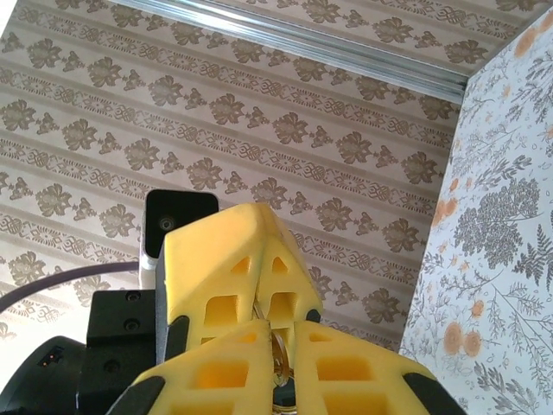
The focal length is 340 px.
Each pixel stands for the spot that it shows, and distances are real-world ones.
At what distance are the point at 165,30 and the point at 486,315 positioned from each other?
0.765 meters

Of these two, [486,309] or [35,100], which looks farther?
[35,100]

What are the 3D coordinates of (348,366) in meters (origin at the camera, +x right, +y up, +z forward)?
(0.015, -0.034, 0.072)

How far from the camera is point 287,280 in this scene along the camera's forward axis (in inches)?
4.03

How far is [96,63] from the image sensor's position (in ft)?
2.308

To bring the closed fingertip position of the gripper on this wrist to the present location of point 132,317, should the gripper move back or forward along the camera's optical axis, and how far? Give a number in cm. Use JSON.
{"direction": "forward", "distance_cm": 5.2}

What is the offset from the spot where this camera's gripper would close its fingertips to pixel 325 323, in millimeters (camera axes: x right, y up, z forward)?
(87, -187, 551)

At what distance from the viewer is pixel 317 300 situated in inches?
4.31

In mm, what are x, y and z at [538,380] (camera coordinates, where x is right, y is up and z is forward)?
(215, -144, 277)

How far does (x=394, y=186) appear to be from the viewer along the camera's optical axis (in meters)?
0.674

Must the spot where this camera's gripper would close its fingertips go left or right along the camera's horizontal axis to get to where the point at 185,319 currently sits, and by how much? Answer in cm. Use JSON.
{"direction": "left", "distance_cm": 2.7}

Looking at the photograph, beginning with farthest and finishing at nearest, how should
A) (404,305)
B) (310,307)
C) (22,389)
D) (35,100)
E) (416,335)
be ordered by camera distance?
(35,100) > (404,305) > (416,335) > (22,389) > (310,307)

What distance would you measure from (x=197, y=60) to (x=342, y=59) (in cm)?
30.2

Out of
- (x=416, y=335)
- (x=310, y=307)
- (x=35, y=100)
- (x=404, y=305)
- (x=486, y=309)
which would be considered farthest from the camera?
(x=35, y=100)

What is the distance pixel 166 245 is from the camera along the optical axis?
110 millimetres

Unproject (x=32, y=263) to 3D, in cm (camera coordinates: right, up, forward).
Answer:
(-48.4, -11.0, 65.5)

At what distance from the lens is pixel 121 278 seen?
0.654 metres

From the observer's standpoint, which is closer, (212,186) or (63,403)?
(63,403)

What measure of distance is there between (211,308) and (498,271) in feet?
1.234

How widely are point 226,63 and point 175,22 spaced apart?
0.145 meters

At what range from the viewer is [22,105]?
690mm

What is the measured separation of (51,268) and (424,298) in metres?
0.685

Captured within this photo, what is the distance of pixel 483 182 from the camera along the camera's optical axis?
0.452 metres

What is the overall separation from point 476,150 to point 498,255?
19.3cm

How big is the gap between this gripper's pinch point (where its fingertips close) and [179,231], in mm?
48

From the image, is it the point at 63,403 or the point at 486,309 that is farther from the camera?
the point at 486,309

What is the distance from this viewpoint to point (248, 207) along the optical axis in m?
0.103
